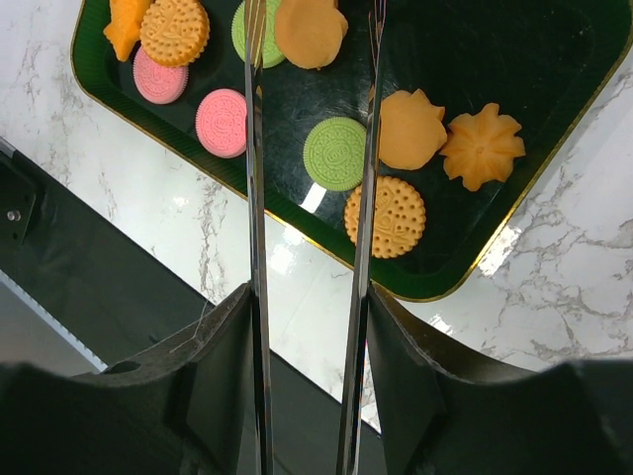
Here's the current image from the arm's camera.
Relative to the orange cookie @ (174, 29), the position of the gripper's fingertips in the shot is lower.
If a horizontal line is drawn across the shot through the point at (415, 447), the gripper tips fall above it.
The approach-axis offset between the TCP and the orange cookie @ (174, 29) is 187 millimetres.
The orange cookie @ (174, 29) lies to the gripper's left.
